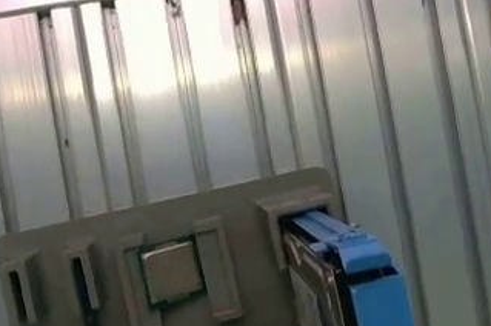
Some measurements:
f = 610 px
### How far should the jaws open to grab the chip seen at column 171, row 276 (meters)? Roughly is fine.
Something like 0.03 meters.

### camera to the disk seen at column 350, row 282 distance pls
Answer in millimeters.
Its depth is about 221 millimeters.

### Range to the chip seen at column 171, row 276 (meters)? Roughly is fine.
It's 0.36 meters away.

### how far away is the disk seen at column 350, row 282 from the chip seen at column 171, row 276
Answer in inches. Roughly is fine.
It comes to 6 inches.

